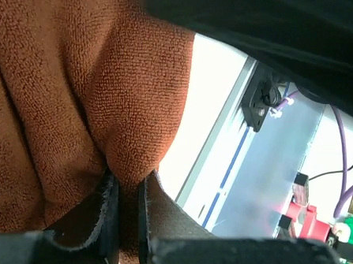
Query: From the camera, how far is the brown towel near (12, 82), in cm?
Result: 9.5 centimetres from the camera.
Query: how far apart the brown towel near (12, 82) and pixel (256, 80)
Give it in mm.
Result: approx 290 millimetres
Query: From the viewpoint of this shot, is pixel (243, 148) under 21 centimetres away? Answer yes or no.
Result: No
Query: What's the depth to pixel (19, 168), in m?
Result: It's about 0.109 metres away.
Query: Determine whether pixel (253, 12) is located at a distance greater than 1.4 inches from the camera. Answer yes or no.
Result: Yes
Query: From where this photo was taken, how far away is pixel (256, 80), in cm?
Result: 34.6 centimetres.
